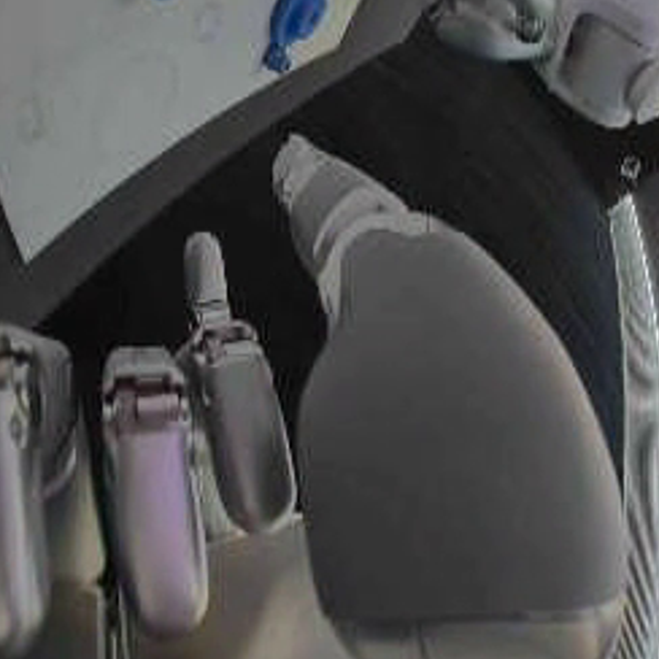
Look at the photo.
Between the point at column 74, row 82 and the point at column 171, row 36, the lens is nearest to the point at column 74, row 82.
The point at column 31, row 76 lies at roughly 0.10 m from the camera.
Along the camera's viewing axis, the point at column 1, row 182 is 0.12 m out.
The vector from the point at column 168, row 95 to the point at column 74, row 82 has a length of 0.08 m.
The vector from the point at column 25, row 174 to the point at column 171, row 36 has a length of 0.10 m.
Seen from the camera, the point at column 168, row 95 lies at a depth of 0.20 m.
